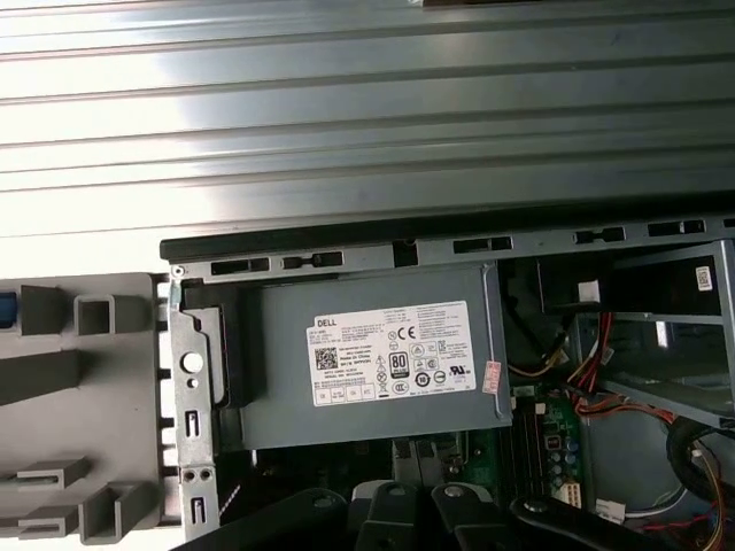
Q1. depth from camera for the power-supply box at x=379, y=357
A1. About 21.7 cm.

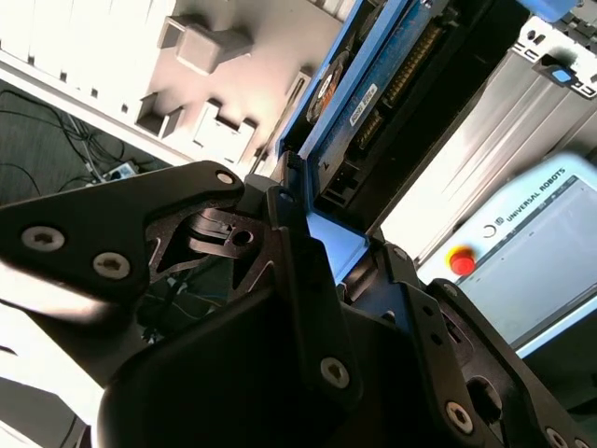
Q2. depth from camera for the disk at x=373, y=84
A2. About 13.0 cm.

